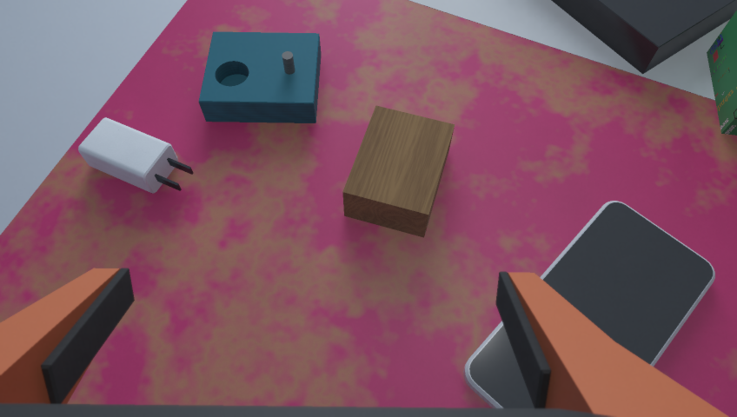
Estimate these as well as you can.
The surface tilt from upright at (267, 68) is 90°.
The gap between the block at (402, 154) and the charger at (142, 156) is 94 mm.
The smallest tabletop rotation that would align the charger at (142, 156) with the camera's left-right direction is 25°.
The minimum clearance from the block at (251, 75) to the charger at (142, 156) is 33 mm.
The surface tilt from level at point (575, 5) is 90°.
